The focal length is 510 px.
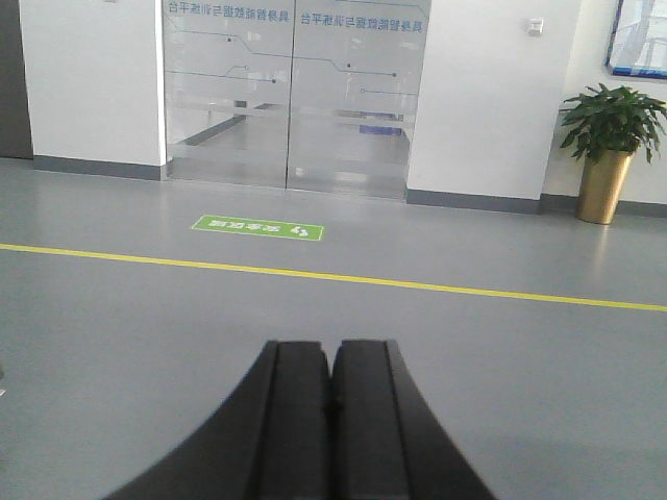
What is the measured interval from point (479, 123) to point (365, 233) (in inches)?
47.78

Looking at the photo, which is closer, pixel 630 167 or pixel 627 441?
pixel 627 441

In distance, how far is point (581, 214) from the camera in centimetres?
363.3

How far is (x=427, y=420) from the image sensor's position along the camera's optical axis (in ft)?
0.356

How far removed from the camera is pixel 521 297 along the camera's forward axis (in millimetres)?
2321

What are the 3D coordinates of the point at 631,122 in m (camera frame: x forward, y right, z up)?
(3.216, 1.909, 0.656)

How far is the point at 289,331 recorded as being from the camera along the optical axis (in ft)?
6.163

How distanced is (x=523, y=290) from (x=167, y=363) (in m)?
1.629

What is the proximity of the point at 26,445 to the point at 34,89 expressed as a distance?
3.066 m

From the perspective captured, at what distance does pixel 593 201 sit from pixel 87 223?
10.625 feet

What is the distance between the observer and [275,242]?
107.65 inches

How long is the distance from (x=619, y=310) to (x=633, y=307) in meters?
0.087

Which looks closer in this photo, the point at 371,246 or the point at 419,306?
the point at 419,306

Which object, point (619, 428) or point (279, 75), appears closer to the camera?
point (619, 428)

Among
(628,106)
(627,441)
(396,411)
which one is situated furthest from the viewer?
(628,106)

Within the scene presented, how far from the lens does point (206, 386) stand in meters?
1.538

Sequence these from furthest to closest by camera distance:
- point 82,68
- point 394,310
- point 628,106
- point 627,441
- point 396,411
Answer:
point 82,68 > point 628,106 > point 394,310 > point 627,441 > point 396,411

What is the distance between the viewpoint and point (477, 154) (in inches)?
139.38

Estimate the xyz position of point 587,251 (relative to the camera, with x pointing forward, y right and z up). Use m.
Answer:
(2.968, 1.510, -0.142)

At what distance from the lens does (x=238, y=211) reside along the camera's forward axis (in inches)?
125.10

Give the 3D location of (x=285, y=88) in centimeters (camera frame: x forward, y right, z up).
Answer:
(355.2, -28.2, 96.9)

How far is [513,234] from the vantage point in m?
3.163

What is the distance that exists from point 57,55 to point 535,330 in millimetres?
3445
